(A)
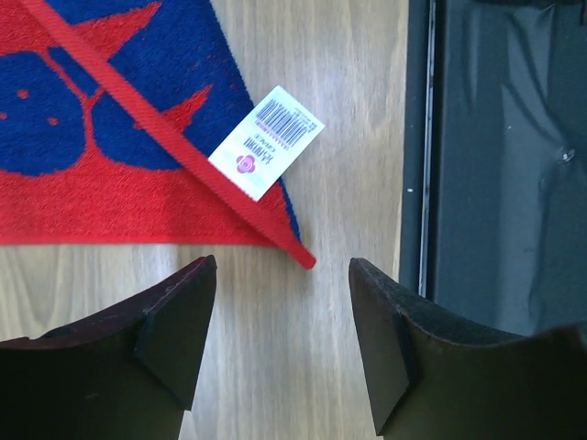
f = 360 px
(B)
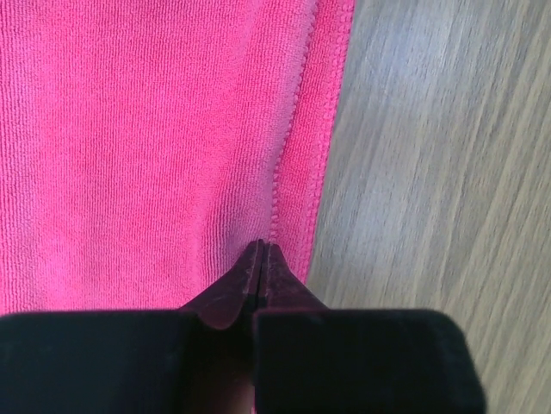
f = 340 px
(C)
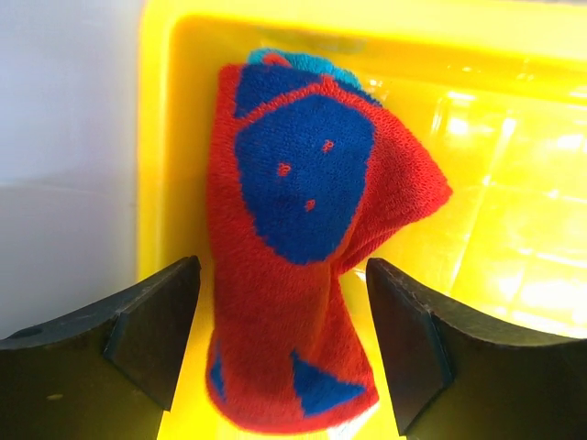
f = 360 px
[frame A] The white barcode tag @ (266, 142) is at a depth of 0.17 m.
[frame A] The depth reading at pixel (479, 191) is 0.20 m.
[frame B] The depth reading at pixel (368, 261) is 0.16 m.
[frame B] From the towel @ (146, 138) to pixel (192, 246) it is 0.05 m.
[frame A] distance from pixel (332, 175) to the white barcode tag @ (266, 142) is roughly 0.04 m
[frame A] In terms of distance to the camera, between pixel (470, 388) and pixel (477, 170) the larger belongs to pixel (477, 170).
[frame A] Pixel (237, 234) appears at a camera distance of 0.18 m.
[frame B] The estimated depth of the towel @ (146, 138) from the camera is 0.14 m.
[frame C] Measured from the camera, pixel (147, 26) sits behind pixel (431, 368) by 0.03 m.
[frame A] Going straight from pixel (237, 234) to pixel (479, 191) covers 0.14 m.
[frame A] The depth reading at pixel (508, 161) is 0.20 m.
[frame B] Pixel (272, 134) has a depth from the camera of 0.14 m.
